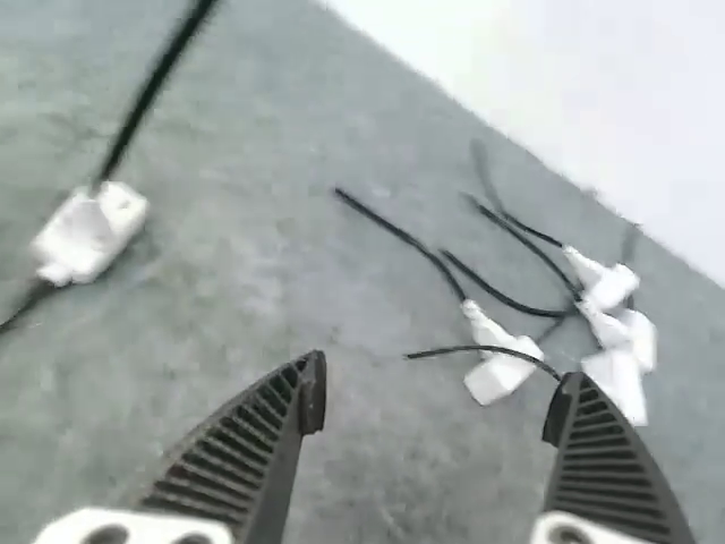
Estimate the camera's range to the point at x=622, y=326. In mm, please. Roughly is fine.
386 millimeters
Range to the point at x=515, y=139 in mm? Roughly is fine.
492 millimeters
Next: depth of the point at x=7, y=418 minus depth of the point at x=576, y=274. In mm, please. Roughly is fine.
-222 millimeters
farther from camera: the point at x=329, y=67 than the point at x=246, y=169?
Yes
